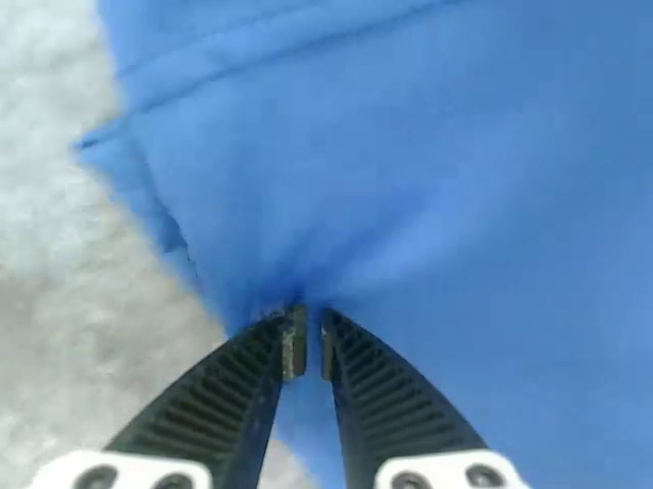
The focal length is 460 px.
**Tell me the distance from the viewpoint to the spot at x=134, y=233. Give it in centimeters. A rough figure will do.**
12 cm

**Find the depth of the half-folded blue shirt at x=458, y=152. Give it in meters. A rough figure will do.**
0.11 m

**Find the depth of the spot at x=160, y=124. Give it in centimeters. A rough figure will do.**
10 cm

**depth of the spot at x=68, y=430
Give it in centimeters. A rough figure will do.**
15 cm

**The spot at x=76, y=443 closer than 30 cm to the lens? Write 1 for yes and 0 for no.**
1

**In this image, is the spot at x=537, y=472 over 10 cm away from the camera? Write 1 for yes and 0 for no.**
1

